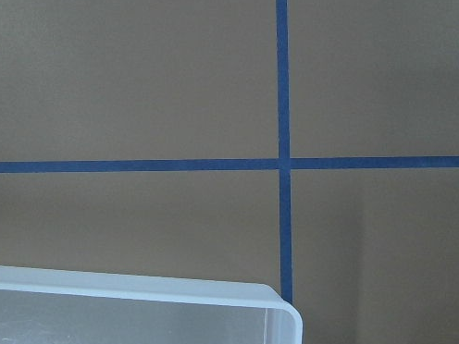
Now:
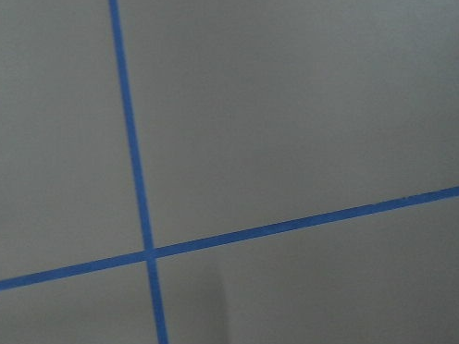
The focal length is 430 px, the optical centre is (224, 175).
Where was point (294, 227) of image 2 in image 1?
out of view
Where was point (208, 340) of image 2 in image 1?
[336, 269]
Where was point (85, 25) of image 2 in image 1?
out of view
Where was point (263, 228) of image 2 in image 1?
[422, 157]
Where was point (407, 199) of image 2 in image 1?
out of view
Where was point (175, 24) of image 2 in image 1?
out of view
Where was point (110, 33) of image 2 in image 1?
out of view
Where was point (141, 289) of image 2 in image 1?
[269, 201]
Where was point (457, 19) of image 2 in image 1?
out of view
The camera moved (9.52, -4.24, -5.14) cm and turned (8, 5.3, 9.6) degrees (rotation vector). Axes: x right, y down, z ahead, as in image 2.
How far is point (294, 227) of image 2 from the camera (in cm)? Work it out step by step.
Same point in image 1: out of view, so can't triangulate
Estimated depth ~ 43.6 cm
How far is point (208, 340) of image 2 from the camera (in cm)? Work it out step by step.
Same point in image 1: (336, 269)
Lens distortion: small
Corrected for the turn = (336, 269) rotated by (-8, -5.3, -9.6) degrees = (317, 314)
Disparity in x = 317 - 208 = 109 px
Pixels from centre = 317 - 224 = 93 px
Depth = (focal length * move right - pixels from centre * move ahead) / disparity = (430 * 9.52 - 93 * (-5.14)) / 109 = (4093.6 - (-478.02)) / 109 = 4571.62 / 109 = 41.9 cm
